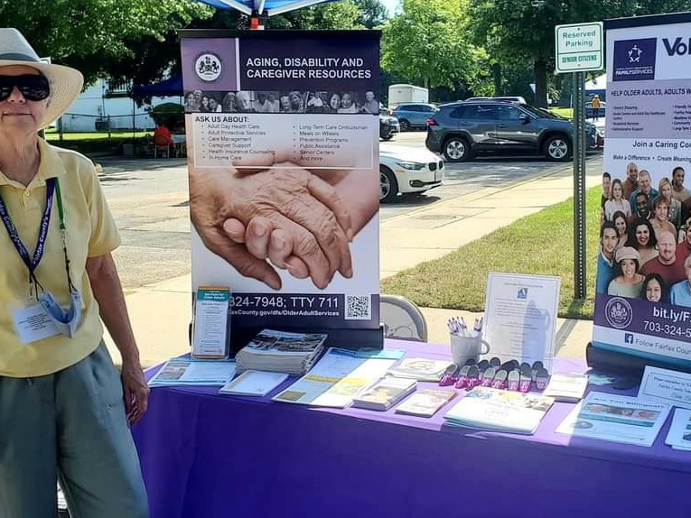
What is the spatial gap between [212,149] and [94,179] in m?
0.88

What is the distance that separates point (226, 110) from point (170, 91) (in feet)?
87.0

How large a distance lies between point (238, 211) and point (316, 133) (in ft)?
1.52

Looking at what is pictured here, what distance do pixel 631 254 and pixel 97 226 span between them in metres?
1.82

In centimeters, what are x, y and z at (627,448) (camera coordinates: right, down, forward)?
(83, 56, 238)

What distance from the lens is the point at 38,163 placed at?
2.41 meters

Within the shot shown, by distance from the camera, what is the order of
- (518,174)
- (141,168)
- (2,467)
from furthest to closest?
1. (141,168)
2. (518,174)
3. (2,467)

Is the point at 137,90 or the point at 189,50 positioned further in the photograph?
the point at 137,90

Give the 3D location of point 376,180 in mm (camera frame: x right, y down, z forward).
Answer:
(125, -321, 3320)

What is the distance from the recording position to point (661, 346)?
286cm

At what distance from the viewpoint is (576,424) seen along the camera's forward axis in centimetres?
258

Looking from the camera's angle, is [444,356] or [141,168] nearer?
[444,356]

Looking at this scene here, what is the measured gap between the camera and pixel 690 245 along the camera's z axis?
271 cm

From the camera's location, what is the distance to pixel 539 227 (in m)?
10.4

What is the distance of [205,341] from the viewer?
3.46 m

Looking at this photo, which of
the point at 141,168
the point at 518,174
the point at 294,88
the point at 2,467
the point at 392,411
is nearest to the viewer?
the point at 2,467

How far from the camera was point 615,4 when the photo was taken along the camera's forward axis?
91.8 feet

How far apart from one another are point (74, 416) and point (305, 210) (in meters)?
1.34

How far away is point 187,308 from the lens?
24.3ft

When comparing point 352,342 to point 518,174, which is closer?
point 352,342

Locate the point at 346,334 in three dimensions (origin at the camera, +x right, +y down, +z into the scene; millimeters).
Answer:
(4, 322, 3498)

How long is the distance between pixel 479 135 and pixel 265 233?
18.0 m

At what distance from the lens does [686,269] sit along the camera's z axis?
9.02ft
